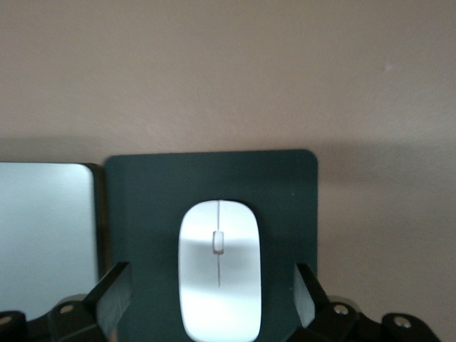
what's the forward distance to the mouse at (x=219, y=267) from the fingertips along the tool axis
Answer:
approx. 3.0 cm
